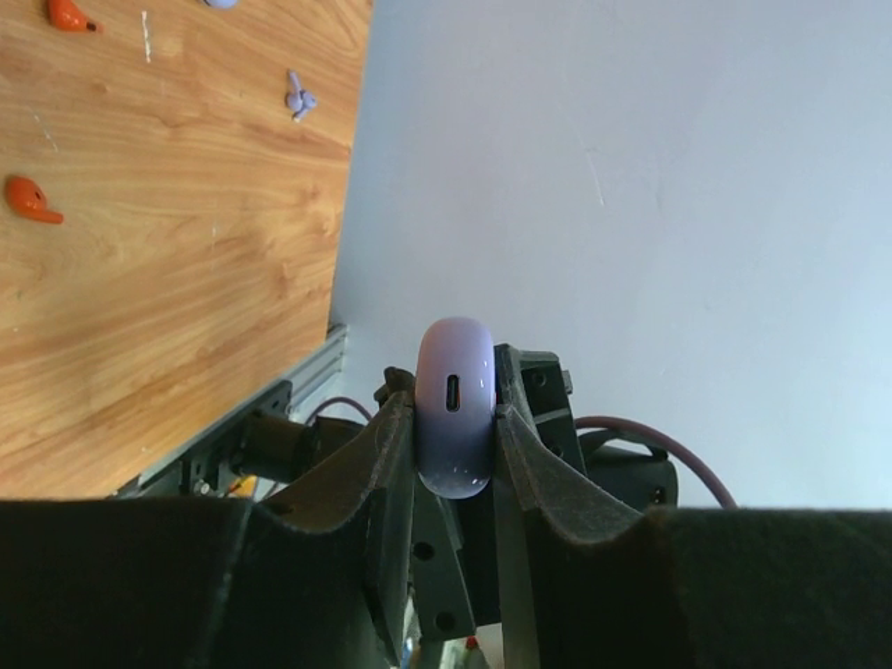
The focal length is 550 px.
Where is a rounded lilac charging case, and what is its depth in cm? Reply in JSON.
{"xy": [456, 365], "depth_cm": 13.0}
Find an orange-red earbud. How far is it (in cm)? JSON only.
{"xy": [25, 198], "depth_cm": 24.9}
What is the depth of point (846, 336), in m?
0.736
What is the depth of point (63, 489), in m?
0.327
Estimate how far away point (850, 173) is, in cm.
68.1
